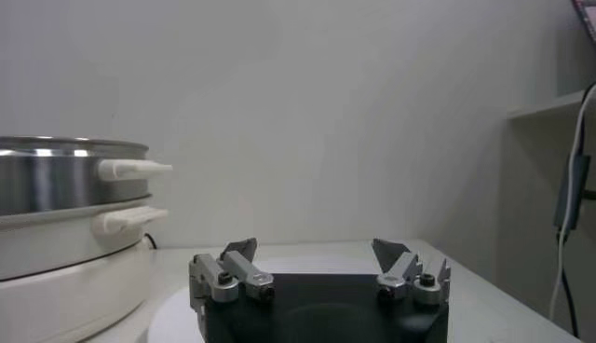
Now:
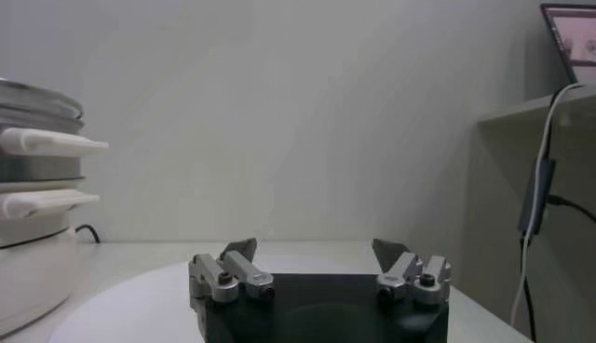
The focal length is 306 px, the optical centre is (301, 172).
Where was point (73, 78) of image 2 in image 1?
[126, 103]
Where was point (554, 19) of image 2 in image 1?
[586, 9]
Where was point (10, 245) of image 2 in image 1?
[107, 254]
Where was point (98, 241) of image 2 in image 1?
[155, 248]
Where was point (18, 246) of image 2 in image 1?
[112, 255]
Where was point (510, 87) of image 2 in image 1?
[541, 81]
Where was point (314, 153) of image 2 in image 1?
[346, 158]
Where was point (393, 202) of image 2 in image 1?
[425, 202]
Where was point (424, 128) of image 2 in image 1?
[452, 128]
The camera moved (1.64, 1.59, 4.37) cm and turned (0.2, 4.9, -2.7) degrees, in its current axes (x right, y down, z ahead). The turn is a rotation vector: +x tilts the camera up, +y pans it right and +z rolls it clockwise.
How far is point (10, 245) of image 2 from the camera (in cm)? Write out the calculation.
In image 1: (107, 254)
Lens distortion: small
With the camera's turn undone = (107, 254) rotated by (-0.2, -4.9, 2.7) degrees = (64, 250)
Shift in x = 64 − 10 = 54 px
Pixels from centre = 64 − 301 = -237 px
Depth = (focal length × move right − pixels from centre × move ahead) ÷ shift = (306 × 1.64 − (-237) × 4.37) ÷ 54 = (501.84 − (-1035.69)) ÷ 54 = 1537.53 ÷ 54 = 28.5 cm
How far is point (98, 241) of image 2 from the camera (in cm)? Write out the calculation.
In image 1: (155, 248)
Lens distortion: small
With the camera's turn undone = (155, 248) rotated by (-0.2, -4.9, 2.7) degrees = (118, 245)
Shift in x = 118 − 98 = 20 px
Pixels from centre = 118 − 301 = -183 px
Depth = (focal length × move right − pixels from centre × move ahead) ÷ shift = (306 × 1.64 − (-183) × 4.37) ÷ 20 = (501.84 − (-799.71)) ÷ 20 = 1301.55 ÷ 20 = 65.1 cm
